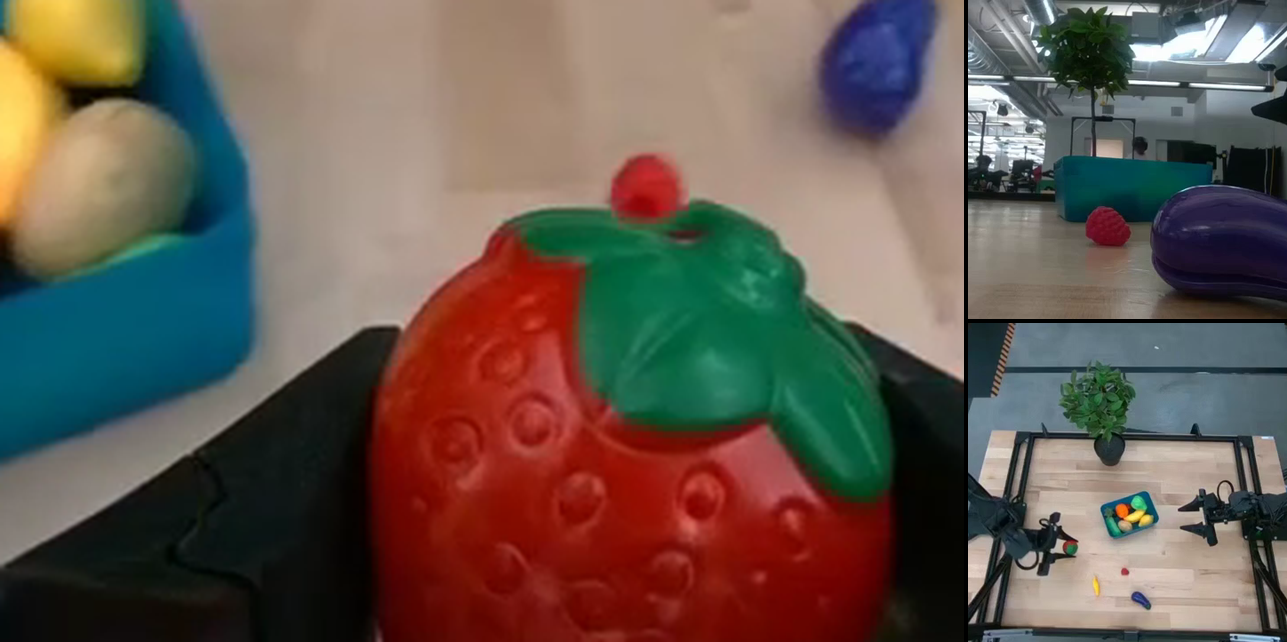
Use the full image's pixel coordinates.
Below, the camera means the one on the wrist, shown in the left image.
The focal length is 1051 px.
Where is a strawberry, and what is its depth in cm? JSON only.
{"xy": [635, 484], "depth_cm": 7.1}
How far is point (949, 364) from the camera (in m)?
0.285
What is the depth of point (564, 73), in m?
0.361
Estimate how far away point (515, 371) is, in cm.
7.5
